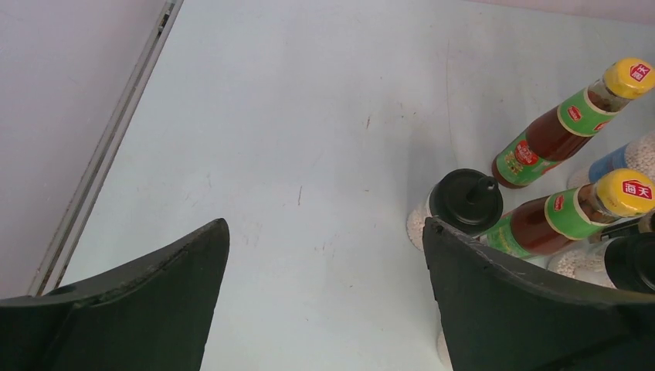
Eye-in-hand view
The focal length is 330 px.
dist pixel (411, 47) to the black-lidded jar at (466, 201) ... 0.31 meters
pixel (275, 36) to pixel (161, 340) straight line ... 0.50 meters
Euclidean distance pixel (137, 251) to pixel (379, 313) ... 0.29 meters
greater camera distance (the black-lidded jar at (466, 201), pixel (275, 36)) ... Pixel (275, 36)
